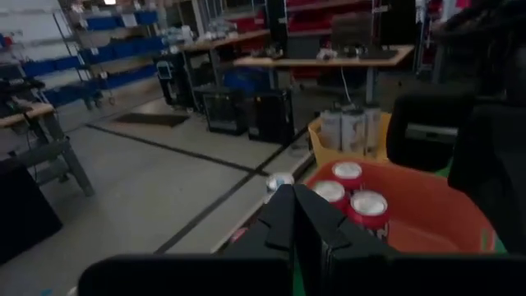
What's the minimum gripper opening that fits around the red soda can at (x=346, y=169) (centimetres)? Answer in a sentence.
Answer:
A grasp on the red soda can at (x=346, y=169) requires a jaw opening of about 4.9 centimetres.
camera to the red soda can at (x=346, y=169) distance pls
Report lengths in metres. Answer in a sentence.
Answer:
The red soda can at (x=346, y=169) sits 0.511 metres from the camera.
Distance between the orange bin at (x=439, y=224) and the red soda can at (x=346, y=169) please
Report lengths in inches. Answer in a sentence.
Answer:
The vector from the orange bin at (x=439, y=224) to the red soda can at (x=346, y=169) has a length of 7.5 inches.
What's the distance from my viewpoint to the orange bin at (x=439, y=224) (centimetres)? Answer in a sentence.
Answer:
From the viewpoint of this photo, the orange bin at (x=439, y=224) is 47.9 centimetres away.
